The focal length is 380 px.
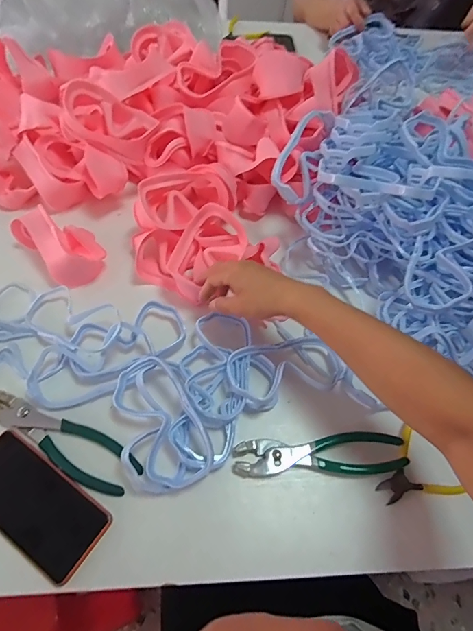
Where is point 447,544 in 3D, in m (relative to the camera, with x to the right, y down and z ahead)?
(0.228, 0.248, 0.418)

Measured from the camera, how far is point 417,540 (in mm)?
423

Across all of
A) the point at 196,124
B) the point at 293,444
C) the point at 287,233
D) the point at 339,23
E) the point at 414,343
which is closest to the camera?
the point at 414,343

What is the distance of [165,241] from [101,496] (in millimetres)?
350

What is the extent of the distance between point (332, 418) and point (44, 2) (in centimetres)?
94.6

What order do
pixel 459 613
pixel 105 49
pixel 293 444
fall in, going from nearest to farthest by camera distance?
pixel 293 444 → pixel 105 49 → pixel 459 613

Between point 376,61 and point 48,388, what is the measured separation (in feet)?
3.119

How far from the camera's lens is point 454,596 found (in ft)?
3.491

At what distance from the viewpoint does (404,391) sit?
1.148 feet

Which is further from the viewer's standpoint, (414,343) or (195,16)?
(195,16)

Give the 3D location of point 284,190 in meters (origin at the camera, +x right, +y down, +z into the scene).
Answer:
(0.066, -0.175, 0.542)

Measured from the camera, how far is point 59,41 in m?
0.763

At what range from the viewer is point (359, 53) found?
0.890 meters

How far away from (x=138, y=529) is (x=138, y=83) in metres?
0.648

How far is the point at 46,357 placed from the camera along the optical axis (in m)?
0.494

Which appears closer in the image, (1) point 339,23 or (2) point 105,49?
(2) point 105,49

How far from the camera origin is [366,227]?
1.873 feet

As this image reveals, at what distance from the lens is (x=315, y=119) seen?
1.943ft

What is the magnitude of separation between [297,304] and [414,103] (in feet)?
1.766

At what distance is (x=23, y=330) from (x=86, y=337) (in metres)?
0.082

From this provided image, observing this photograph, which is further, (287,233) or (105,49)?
(105,49)

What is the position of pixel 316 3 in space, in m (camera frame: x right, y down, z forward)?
(0.208, -0.814, 1.016)

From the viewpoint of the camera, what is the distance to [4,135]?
0.597 metres
